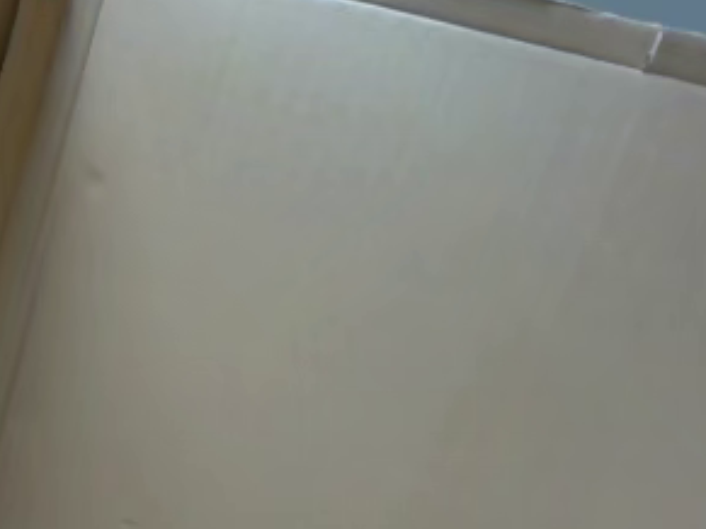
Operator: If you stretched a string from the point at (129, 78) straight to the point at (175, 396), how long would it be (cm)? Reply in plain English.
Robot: I'd say 30.3cm.
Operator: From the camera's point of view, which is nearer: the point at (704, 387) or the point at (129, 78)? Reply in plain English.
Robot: That would be the point at (704, 387).
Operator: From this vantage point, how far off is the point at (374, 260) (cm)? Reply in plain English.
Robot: I'd estimate 66.6cm.
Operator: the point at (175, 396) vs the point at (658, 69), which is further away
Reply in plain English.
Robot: The point at (175, 396) sits farther back.
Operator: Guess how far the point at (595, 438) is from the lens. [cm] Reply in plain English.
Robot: Roughly 61.2cm from the viewpoint.
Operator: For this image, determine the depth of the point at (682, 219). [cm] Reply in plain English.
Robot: The depth is 59.9cm.
